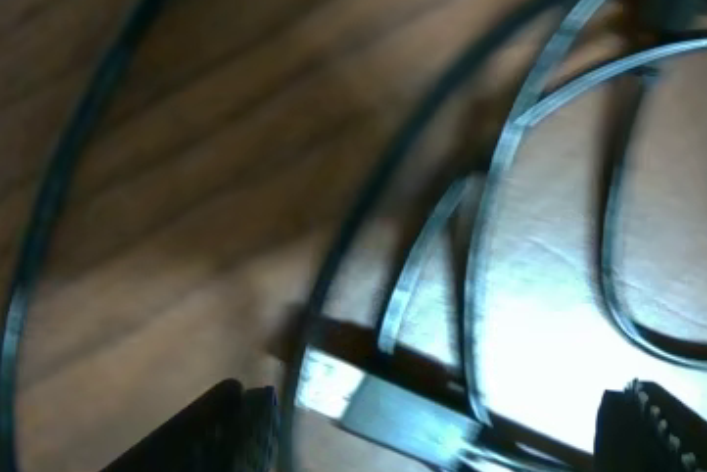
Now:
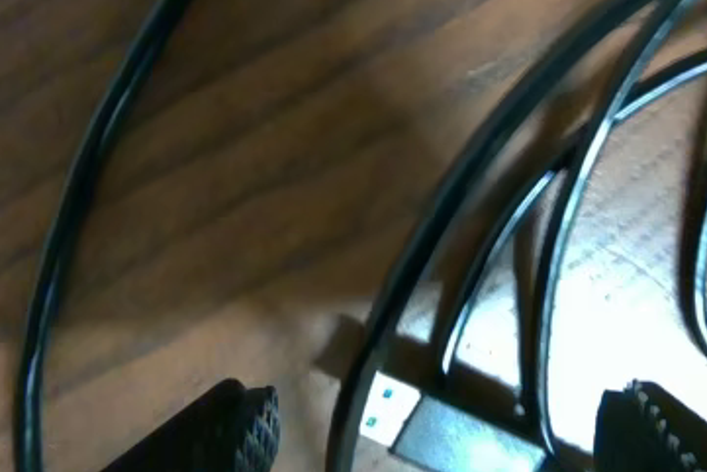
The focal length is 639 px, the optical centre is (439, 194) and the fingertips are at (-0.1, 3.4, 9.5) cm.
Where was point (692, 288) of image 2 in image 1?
[602, 272]
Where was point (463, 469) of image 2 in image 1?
[403, 440]
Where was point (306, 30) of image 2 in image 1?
[253, 49]
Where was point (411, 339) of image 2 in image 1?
[351, 323]
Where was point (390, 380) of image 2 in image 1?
[331, 358]
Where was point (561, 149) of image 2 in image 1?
[480, 151]
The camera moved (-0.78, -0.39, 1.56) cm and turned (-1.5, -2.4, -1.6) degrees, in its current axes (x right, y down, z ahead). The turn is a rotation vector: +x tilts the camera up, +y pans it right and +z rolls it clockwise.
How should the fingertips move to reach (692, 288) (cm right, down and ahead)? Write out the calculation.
Same point in image 1: (602, 272)
Lens distortion: small
With the camera's turn undone = (602, 272) rotated by (1.5, 2.4, 1.6) degrees = (628, 261)
Shift in x = 628 - 692 = -64 px
Pixels from centre = 628 - 439 = 189 px
Depth = (focal length * move right - pixels from centre * move ahead) / shift = (639 * (-0.78) - 189 * 1.56) / (-64) = (-498.42 - 294.84) / (-64) = -793.26 / (-64) = 12.4 cm
Right of the camera = (x - centre x) * depth / focal length = (692 - 439) * 12.4 / 639 = 4.9 cm
Down from the camera = (y - centre y) * depth / focal length = (288 - 194) * 12.4 / 639 = 1.8 cm
Offset = (right, down, depth) - fingertips = (4.9, 1.8, 12.4) - (-0.1, 3.4, 9.5) = (5.0, -1.6, 2.9) cm
Between the fingers? no
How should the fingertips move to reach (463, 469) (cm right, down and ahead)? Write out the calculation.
Same point in image 1: (403, 440)
Lens distortion: small
With the camera's turn undone = (403, 440) rotated by (1.5, 2.4, 1.6) degrees = (423, 420)
Shift in y = 420 - 469 = -49 px
Pixels from centre = 420 - 194 = 226 px
Depth = (focal length * move down - pixels from centre * move ahead) / shift = (639 * (-0.39) - 226 * 1.56) / (-49) = (-249.21 - 352.56) / (-49) = -601.77 / (-49) = 12.3 cm
Right of the camera = (x - centre x) * depth / focal length = (463 - 439) * 12.3 / 639 = 0.5 cm
Down from the camera = (y - centre y) * depth / focal length = (469 - 194) * 12.3 / 639 = 5.3 cm
Offset = (right, down, depth) - fingertips = (0.5, 5.3, 12.3) - (-0.1, 3.4, 9.5) = (0.6, 1.9, 2.8) cm
Between the fingers? no
